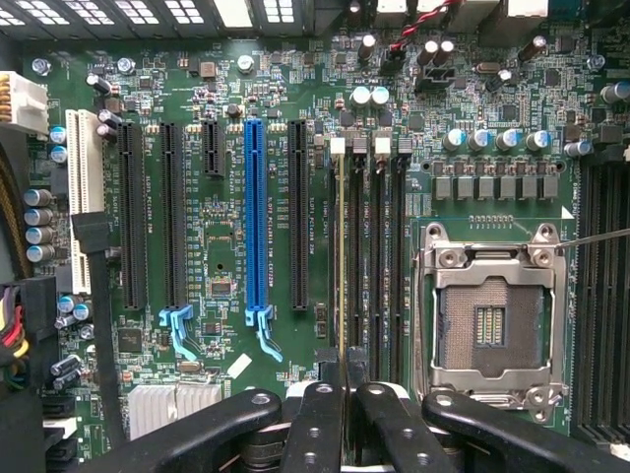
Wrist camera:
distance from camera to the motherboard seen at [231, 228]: 7.6 in
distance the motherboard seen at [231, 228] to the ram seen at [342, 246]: 2.3 in
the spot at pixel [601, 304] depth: 7.6 in
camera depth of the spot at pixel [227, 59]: 7.4 in
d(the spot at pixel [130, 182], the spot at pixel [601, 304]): 9.4 in
